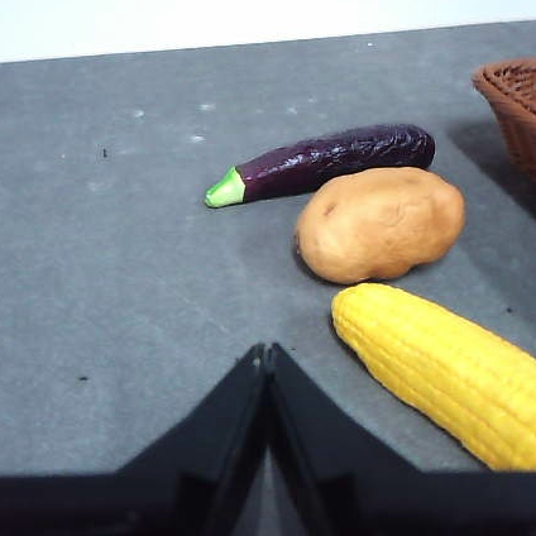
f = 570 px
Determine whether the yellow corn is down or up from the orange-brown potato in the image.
Down
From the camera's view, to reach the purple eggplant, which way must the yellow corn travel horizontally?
Left
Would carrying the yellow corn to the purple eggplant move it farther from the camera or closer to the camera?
Farther
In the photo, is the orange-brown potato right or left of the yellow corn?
Left
